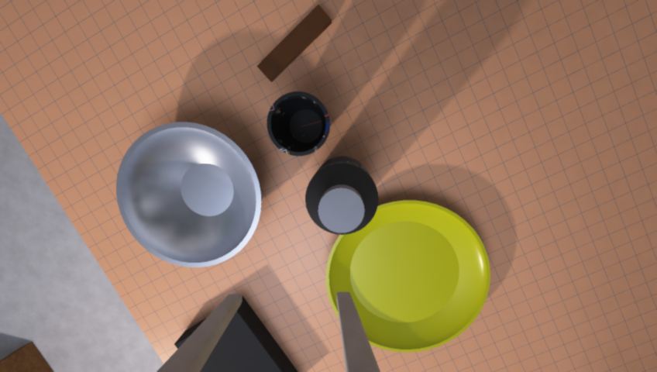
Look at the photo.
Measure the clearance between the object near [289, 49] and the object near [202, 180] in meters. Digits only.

0.067

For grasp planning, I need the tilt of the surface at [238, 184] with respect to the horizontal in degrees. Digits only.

35

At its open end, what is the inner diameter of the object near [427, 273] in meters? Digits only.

0.155

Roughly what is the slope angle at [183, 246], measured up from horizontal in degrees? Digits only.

52

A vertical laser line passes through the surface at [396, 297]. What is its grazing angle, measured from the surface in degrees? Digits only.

90

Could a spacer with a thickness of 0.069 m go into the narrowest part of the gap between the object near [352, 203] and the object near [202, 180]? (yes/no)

No.

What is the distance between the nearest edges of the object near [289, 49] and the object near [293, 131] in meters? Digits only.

0.033

